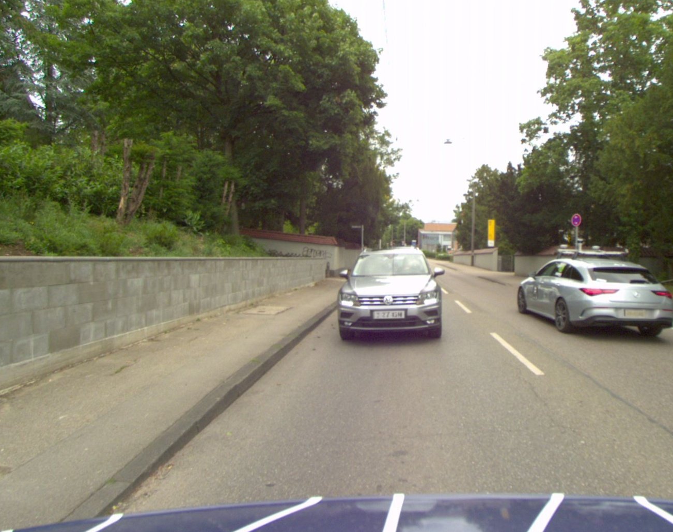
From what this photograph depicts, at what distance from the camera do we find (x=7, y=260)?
7428mm

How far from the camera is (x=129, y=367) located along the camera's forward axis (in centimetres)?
658

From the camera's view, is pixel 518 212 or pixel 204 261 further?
pixel 518 212

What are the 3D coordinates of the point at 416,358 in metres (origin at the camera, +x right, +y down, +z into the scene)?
(1.34, 1.47, 7.43)

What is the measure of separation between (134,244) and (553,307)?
9175 millimetres

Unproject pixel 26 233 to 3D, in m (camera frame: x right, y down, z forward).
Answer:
(-5.01, -0.54, 8.58)

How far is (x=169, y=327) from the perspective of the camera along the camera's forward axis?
844cm

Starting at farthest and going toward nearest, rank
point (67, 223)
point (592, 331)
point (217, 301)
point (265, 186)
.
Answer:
point (265, 186) > point (67, 223) > point (217, 301) > point (592, 331)

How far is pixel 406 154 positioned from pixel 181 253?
32.2 meters

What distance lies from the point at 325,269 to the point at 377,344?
16.0 metres

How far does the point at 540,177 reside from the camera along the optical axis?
1021 inches

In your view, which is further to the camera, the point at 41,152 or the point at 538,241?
the point at 538,241

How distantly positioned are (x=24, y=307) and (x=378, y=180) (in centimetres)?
2531

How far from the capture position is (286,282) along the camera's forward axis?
16.4 m

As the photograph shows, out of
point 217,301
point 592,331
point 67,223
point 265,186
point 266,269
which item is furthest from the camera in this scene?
point 265,186

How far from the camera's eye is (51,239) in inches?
351

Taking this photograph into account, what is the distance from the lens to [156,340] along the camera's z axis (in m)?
8.02

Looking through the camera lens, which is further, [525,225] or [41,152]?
[525,225]

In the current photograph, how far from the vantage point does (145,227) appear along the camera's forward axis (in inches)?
503

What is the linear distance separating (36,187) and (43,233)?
7.19 ft

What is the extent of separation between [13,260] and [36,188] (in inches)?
143

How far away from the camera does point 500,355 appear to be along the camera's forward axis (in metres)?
7.12

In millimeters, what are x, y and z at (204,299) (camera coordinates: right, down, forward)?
(-2505, 661, 9781)
